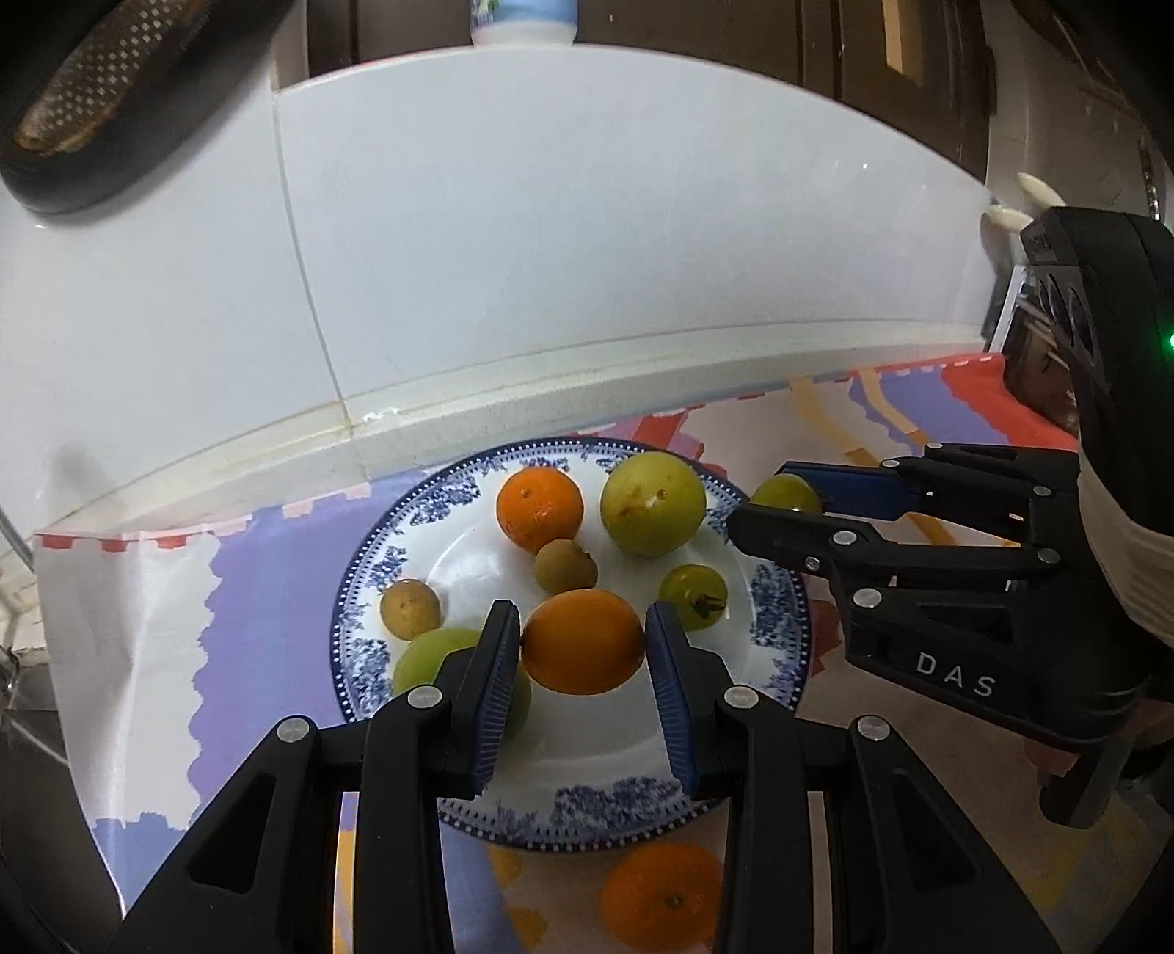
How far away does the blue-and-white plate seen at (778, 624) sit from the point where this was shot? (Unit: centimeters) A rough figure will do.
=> 18 cm
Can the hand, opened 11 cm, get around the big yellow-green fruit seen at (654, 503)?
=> yes
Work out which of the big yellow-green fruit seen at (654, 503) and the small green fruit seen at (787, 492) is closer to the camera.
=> the small green fruit
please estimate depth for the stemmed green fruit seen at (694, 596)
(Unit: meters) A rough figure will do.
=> 0.17 m
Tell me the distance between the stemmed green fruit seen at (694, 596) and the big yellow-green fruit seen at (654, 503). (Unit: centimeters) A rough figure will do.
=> 4 cm
